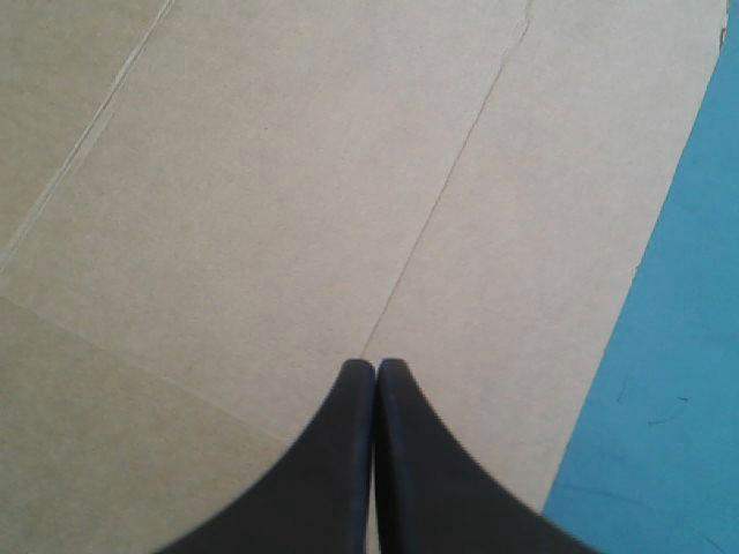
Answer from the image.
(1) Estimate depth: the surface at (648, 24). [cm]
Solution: 30.9 centimeters
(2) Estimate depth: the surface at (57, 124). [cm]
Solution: 30.9 centimeters
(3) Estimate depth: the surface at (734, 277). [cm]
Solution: 27.1 centimeters
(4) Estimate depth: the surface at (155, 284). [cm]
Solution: 28.2 centimeters
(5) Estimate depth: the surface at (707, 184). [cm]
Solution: 28.4 centimeters
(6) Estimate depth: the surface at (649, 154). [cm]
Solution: 28.9 centimeters
